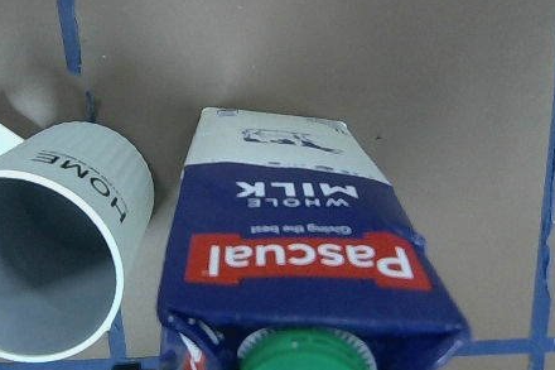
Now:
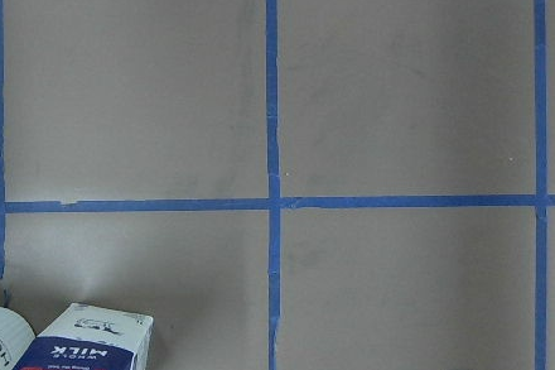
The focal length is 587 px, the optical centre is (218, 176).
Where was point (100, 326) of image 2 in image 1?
[291, 139]
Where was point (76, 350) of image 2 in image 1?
[289, 188]
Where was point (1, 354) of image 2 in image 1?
[111, 201]
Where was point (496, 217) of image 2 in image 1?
out of view
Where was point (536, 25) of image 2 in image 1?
out of view
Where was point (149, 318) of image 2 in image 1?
[343, 126]
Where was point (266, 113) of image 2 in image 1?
out of view
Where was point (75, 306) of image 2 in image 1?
[213, 111]
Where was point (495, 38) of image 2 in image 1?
out of view
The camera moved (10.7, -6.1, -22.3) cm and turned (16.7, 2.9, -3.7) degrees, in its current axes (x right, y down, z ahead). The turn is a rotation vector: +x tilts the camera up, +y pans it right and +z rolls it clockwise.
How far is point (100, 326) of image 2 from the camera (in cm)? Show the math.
Same point in image 1: (291, 139)
Lens distortion: small
Without the rotation = (291, 139) rotated by (-16.7, -2.9, 3.7) degrees = (259, 316)
Shift in x = 259 − 100 = 159 px
Pixels from centre = 259 − 218 = 41 px
Depth = (focal length × move right − pixels from centre × move ahead) ÷ shift = (587 × 10.7 − 41 × (-22.3)) ÷ 159 = (6280.9 − (-914.3)) ÷ 159 = 7195.2 ÷ 159 = 45.3 cm
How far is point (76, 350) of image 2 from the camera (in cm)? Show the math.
Same point in image 1: (289, 188)
Lens distortion: small
Without the rotation = (289, 188) rotated by (-16.7, -2.9, 3.7) degrees = (255, 369)
Shift in x = 255 − 76 = 179 px
Pixels from centre = 255 − 218 = 37 px
Depth = (focal length × move right − pixels from centre × move ahead) ÷ shift = (587 × 10.7 − 37 × (-22.3)) ÷ 179 = (6280.9 − (-825.1)) ÷ 179 = 7106 ÷ 179 = 39.7 cm
